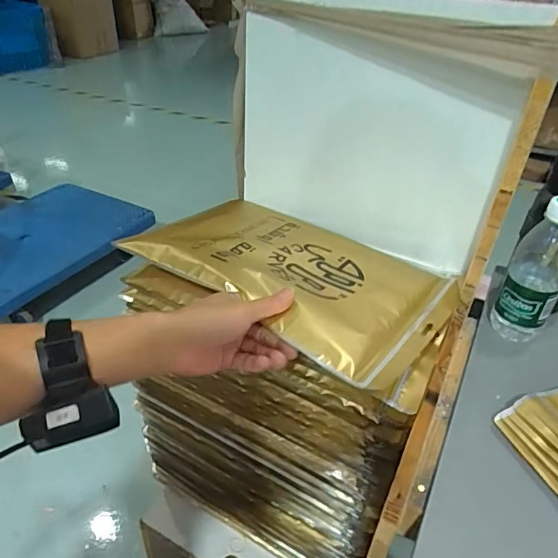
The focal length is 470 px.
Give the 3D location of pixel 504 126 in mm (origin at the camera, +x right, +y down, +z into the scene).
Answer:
(237, -161, 499)

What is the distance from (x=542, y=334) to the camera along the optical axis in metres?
0.579

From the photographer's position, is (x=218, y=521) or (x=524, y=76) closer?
(x=524, y=76)

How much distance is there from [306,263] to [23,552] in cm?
94.0

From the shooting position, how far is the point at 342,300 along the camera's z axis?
50.2cm

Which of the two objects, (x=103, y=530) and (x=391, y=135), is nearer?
(x=391, y=135)

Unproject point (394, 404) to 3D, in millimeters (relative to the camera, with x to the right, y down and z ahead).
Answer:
(109, 119, 444)

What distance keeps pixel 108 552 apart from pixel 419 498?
0.844 meters

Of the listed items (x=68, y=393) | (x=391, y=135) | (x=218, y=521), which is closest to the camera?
(x=68, y=393)

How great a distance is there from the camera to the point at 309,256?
22.20 inches

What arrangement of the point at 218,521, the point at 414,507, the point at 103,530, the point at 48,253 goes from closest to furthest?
1. the point at 414,507
2. the point at 218,521
3. the point at 103,530
4. the point at 48,253

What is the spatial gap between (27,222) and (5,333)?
1.600 m

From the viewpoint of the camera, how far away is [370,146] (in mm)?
593

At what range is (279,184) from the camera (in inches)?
27.44

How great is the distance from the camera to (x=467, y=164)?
0.543 m

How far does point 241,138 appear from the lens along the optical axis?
2.286ft

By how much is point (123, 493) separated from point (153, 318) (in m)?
0.892

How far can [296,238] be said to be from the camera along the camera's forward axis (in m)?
0.598

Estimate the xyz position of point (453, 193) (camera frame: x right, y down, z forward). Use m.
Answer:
(0.211, -0.103, 0.570)

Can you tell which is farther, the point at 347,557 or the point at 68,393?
the point at 347,557

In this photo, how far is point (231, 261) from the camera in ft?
1.704

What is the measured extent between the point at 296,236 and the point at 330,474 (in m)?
0.293

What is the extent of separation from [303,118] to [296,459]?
0.440 m
